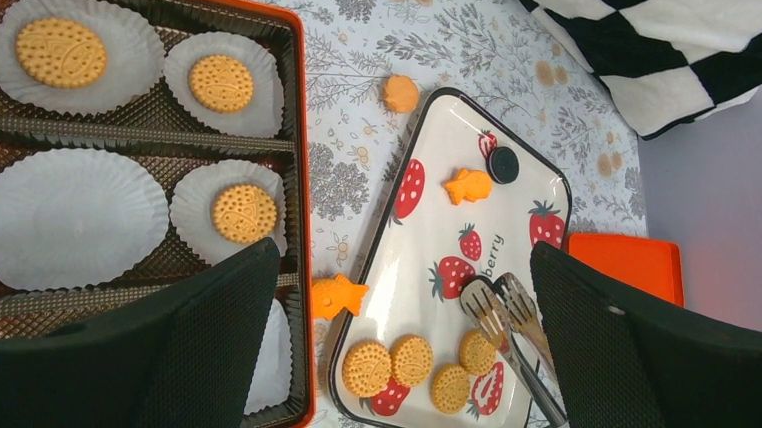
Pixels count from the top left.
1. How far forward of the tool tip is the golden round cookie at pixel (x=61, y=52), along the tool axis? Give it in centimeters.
17.3
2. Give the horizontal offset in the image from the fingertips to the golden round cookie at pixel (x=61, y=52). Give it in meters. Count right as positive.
-0.233
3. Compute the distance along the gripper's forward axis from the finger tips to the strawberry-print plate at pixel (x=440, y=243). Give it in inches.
7.0
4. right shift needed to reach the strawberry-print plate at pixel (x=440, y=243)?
Yes
